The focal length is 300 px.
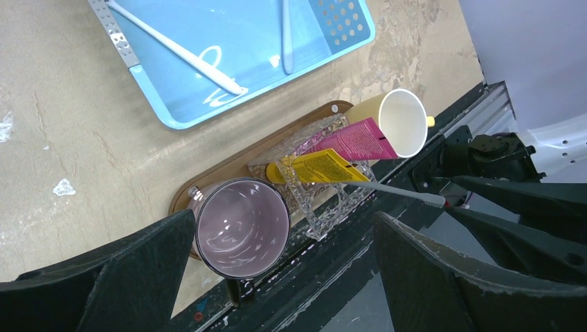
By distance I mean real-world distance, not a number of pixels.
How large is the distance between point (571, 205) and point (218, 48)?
0.38 meters

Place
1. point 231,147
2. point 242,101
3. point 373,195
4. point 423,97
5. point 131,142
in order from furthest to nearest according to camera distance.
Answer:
point 423,97 → point 373,195 → point 231,147 → point 131,142 → point 242,101

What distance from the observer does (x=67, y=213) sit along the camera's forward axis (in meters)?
0.29

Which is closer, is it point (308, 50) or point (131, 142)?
point (131, 142)

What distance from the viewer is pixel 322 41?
0.45 m

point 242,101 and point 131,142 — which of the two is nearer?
point 242,101

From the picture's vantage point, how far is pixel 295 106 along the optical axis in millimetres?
426

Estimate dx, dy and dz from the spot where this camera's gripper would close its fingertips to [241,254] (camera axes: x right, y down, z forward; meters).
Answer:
(-0.050, 0.065, 0.160)

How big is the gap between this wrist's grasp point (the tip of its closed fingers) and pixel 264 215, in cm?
16.7

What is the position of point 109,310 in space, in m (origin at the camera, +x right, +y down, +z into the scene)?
(-0.051, 0.039, 0.080)

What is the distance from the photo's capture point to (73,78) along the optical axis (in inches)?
11.76

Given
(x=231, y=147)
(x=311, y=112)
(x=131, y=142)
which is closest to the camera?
(x=131, y=142)

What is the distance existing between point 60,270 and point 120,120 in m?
0.28

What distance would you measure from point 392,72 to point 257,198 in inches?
14.27

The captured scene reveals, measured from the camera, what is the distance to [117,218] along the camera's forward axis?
31.3cm

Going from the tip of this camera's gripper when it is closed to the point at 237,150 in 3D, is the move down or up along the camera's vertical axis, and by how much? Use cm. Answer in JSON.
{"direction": "up", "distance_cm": 4.6}

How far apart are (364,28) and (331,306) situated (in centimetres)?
39.2

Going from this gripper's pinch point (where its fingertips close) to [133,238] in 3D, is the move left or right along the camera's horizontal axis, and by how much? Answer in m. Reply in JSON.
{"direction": "left", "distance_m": 0.049}

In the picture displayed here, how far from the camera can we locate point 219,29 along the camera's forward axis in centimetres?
37.3

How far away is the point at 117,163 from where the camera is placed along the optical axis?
315 mm

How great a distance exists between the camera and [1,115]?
272 millimetres

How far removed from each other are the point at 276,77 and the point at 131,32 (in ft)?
0.58

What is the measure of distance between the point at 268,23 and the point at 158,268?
0.38 metres

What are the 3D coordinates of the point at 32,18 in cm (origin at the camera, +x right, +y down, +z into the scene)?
(-25.5, -14.3, 28.5)

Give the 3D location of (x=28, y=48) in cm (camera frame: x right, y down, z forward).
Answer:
(-25.7, -11.4, 28.2)

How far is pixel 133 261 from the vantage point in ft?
0.30

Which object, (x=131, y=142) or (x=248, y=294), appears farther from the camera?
(x=131, y=142)
